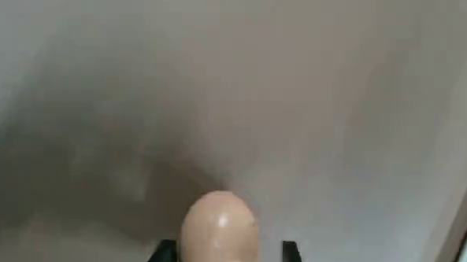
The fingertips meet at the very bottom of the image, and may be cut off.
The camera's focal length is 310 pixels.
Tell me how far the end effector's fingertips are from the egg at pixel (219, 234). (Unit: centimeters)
My estimate: 2.6 centimeters.
